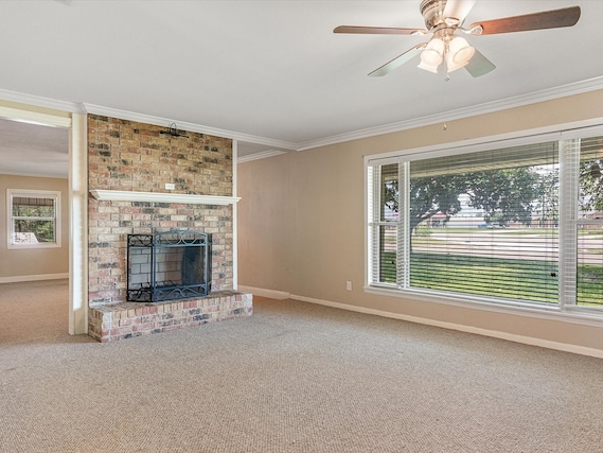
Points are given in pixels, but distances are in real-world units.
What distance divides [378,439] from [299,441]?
16.9 inches

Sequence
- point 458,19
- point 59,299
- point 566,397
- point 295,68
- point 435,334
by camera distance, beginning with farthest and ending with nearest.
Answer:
point 59,299 → point 435,334 → point 295,68 → point 566,397 → point 458,19

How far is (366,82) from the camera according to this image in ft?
11.6

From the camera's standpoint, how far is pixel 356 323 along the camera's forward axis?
476 cm

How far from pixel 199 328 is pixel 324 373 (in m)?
1.95

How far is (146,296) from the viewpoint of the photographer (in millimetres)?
4643

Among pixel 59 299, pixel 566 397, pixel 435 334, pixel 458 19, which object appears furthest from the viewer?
pixel 59 299

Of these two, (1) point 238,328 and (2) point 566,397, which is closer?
(2) point 566,397

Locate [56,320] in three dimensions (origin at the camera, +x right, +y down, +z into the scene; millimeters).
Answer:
(-2993, 1154, 5019)

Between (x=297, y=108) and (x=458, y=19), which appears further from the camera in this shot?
(x=297, y=108)

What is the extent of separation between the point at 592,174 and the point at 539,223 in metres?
0.61

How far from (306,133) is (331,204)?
1052mm

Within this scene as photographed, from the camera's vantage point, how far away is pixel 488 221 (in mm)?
4245

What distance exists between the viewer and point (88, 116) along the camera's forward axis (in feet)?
14.4

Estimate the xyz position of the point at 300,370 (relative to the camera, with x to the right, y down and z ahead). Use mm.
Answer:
(-7, 1145, 3216)

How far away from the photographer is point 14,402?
2.69 m

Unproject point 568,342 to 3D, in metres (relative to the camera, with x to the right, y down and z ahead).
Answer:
(2.44, 1.05, 3.64)

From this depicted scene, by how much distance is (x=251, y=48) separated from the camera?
2.87 m

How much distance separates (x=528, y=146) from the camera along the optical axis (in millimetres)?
3946

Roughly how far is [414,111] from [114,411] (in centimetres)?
391

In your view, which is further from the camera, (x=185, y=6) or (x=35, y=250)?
(x=35, y=250)

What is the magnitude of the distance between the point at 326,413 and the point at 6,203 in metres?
9.13

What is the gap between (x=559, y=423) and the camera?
234 centimetres
